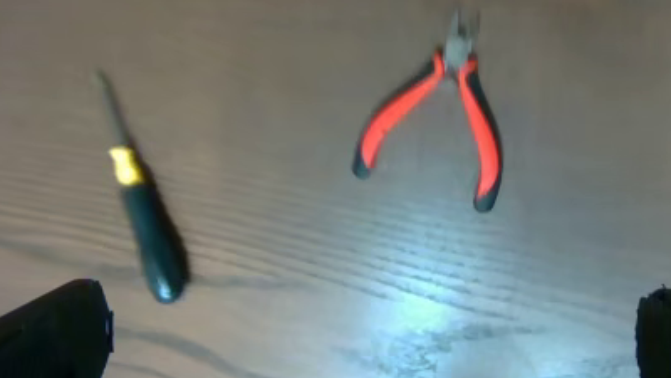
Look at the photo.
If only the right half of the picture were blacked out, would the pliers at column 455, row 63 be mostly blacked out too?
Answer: yes
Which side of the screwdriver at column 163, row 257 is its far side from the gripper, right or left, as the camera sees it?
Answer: left
